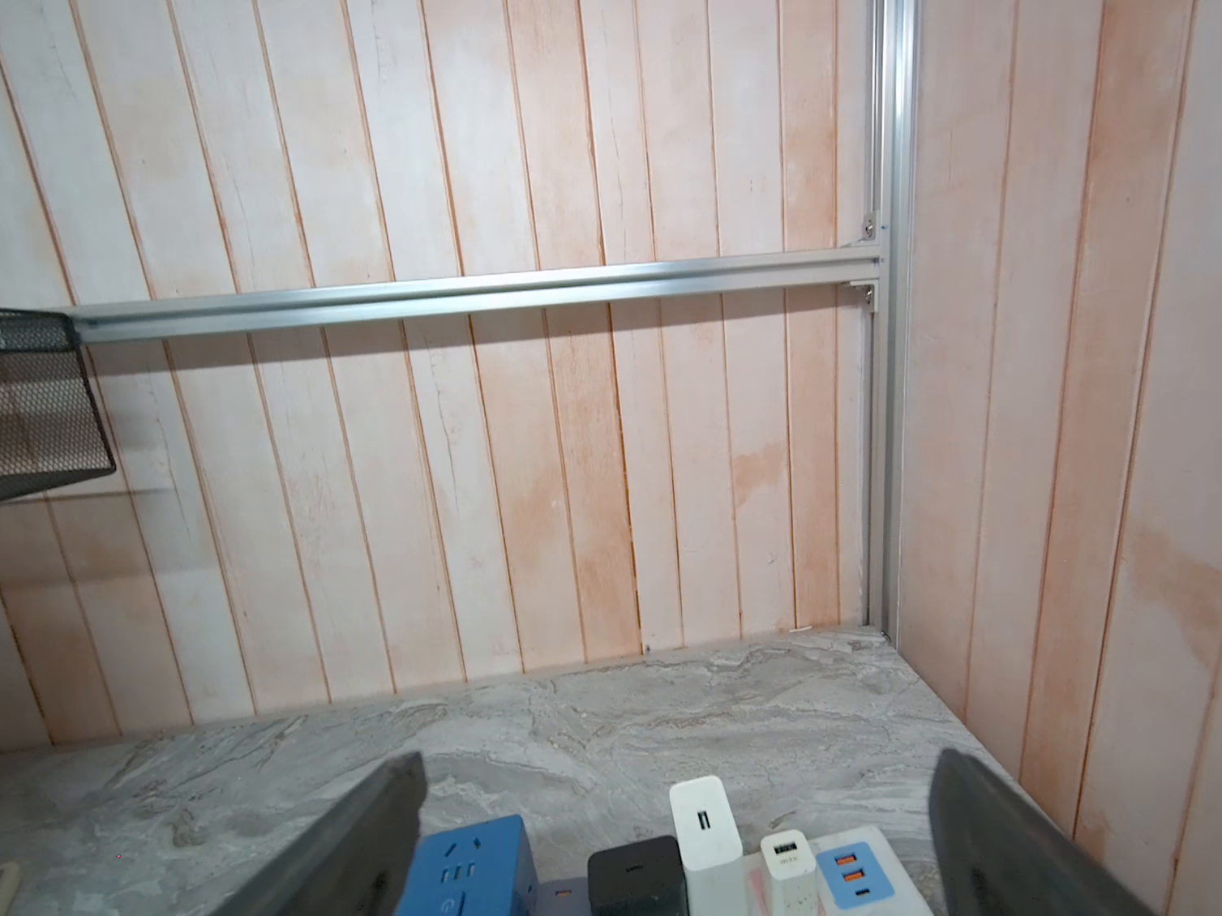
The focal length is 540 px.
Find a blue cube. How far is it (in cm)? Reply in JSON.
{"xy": [468, 900], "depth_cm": 26.1}
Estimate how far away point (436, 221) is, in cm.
50.3
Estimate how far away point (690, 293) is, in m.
0.521
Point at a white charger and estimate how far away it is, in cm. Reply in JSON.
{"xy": [701, 808], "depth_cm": 30.9}
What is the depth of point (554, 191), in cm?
51.0
